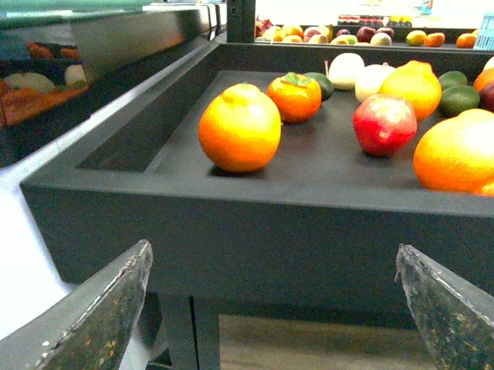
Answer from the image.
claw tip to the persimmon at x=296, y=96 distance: 39.0 centimeters
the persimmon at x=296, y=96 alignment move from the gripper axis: right 6.5 centimeters and down 4.0 centimeters
